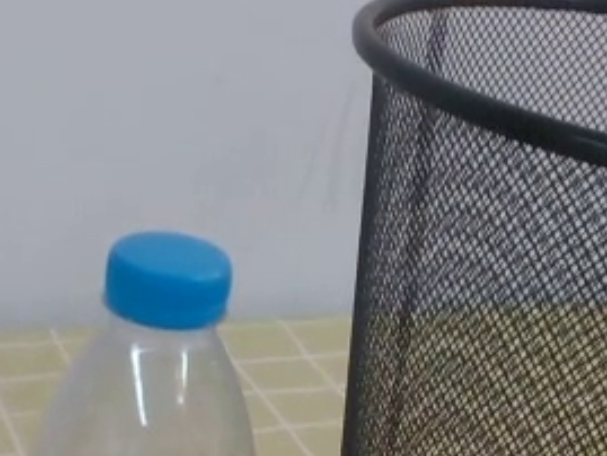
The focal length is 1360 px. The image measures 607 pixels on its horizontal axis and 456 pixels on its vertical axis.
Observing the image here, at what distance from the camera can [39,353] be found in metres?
0.778

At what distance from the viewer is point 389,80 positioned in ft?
1.321

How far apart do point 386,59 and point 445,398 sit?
4.31 inches

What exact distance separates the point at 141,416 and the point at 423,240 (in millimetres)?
113

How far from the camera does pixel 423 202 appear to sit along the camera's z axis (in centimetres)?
40.7

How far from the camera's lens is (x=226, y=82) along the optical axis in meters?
0.802

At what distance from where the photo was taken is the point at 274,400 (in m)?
0.767

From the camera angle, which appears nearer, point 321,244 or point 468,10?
point 468,10

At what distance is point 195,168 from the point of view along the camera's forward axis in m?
0.818

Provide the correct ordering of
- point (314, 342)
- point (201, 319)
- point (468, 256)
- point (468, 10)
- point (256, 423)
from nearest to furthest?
point (201, 319)
point (468, 256)
point (468, 10)
point (256, 423)
point (314, 342)

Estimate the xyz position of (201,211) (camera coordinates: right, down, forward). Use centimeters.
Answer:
(-6.2, -1.0, 83.2)

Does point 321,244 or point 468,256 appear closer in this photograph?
point 468,256

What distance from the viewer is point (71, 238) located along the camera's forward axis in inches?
31.69

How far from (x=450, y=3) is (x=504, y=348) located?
165 millimetres

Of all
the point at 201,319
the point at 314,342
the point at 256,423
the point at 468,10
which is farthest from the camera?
the point at 314,342

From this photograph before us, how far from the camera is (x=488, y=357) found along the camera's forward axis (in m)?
0.414

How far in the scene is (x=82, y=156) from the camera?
0.787 meters

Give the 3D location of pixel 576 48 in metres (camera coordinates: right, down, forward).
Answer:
(0.110, -0.072, 0.549)

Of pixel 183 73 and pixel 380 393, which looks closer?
pixel 380 393

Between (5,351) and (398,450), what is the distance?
0.379 m

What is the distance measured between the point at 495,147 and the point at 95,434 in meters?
0.133

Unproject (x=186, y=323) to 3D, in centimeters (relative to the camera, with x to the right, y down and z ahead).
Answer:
(-2.9, 2.4, 33.6)

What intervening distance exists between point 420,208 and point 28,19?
0.393 metres
